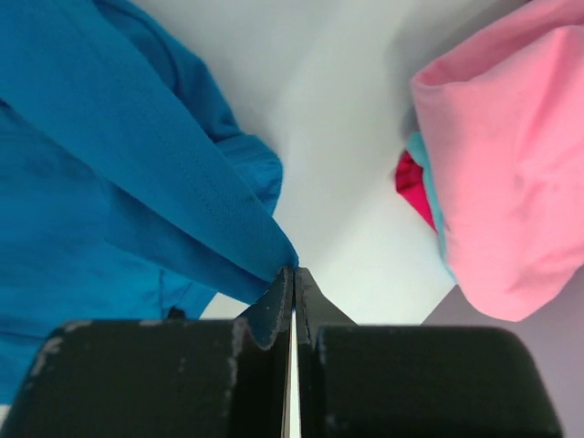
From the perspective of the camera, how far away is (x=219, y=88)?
0.681 feet

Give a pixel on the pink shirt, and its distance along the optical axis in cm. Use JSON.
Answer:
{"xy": [511, 164], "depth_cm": 21.1}

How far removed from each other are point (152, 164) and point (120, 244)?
79 mm

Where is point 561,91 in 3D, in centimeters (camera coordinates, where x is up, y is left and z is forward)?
(7.4, -15.1, 20.0)

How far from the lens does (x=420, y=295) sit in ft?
1.12

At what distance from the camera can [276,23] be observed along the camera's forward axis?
0.20m

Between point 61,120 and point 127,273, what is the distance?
0.361ft

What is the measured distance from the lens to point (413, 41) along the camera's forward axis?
23.2 cm

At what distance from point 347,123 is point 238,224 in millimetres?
114

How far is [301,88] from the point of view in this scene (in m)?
0.22

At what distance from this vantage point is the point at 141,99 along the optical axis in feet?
0.53

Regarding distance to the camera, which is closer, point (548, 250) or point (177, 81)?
point (177, 81)

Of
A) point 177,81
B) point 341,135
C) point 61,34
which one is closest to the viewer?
point 61,34

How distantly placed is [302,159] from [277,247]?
0.09 m

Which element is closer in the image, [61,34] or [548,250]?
[61,34]

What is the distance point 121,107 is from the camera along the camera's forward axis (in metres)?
0.16

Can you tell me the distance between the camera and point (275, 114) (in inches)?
8.85

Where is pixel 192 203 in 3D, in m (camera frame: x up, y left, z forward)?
(0.009, 0.050, 0.173)
